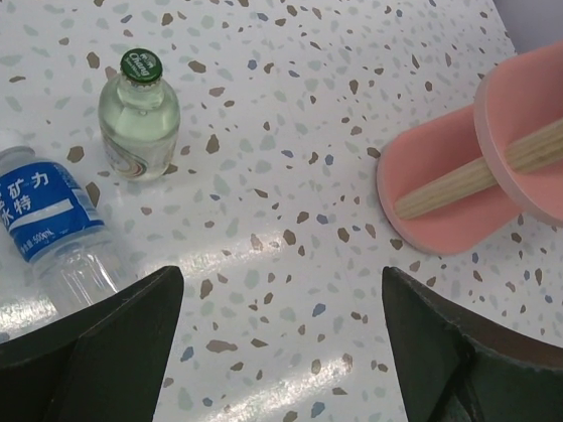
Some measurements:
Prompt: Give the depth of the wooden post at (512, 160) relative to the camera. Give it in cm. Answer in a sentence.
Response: From where the picture was taken, the wooden post at (512, 160) is about 32.9cm away.

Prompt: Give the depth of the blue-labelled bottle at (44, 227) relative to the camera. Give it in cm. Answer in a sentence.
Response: From where the picture was taken, the blue-labelled bottle at (44, 227) is about 32.1cm away.

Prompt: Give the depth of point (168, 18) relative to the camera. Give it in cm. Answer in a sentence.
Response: From where the picture was taken, point (168, 18) is about 48.3cm away.

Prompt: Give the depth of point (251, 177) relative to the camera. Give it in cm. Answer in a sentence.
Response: From where the picture was taken, point (251, 177) is about 46.1cm away.

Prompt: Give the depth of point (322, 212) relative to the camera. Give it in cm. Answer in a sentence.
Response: From where the picture was taken, point (322, 212) is about 48.1cm away.

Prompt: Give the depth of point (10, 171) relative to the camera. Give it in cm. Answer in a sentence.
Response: From where the picture was taken, point (10, 171) is about 32.8cm away.

